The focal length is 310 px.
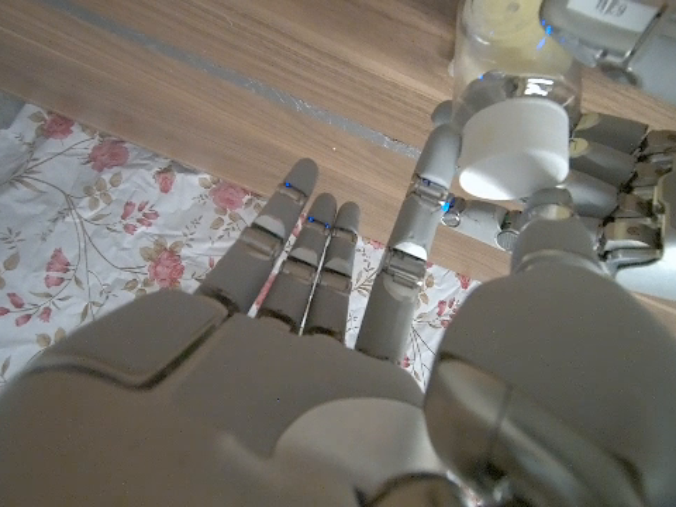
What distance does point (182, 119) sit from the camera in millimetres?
436

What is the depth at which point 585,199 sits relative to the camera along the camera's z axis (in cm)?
13.8

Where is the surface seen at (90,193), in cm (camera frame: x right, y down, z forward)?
(-40.5, -9.0, 54.0)

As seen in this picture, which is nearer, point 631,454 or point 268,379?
point 631,454

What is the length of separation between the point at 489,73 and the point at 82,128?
2.186ft

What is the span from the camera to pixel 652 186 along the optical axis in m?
0.136

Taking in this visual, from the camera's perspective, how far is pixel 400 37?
0.240 metres

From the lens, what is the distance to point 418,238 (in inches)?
4.22

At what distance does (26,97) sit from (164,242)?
0.937 ft

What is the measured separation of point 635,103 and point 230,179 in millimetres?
526

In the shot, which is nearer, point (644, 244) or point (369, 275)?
point (644, 244)

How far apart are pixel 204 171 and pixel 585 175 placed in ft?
1.805

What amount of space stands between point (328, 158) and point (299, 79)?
111mm

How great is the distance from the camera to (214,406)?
0.184 ft

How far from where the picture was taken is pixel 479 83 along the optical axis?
0.122m

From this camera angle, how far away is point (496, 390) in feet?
0.151

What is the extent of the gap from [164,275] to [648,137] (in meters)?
0.599

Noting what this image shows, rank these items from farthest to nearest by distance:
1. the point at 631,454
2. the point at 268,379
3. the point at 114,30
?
the point at 114,30 → the point at 268,379 → the point at 631,454

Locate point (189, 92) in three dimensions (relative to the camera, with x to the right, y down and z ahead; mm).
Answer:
(-172, -173, 379)

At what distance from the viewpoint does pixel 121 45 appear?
0.347 m

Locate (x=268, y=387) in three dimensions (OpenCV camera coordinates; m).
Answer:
(-0.013, 0.024, 0.061)

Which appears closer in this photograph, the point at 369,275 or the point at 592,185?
the point at 592,185

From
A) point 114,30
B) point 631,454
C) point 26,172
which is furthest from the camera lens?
point 26,172
